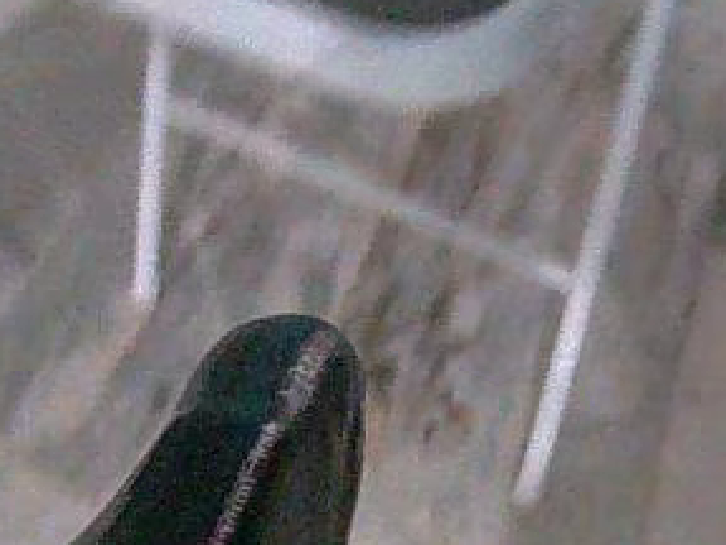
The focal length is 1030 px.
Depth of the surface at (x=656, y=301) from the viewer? Roughly 89.4 cm
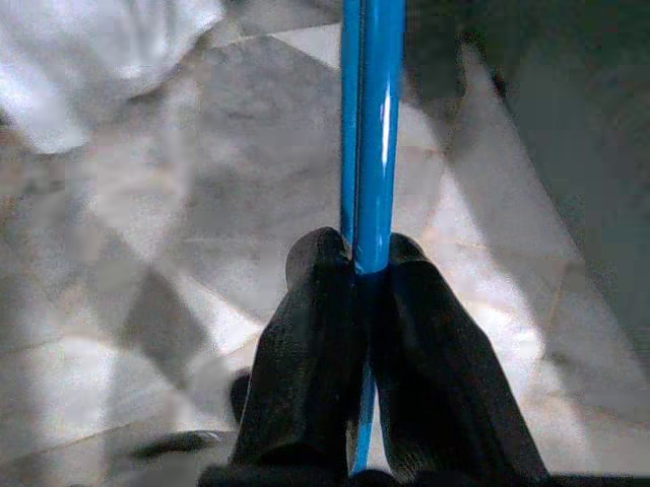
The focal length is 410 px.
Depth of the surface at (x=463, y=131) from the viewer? Roughly 77.6 cm
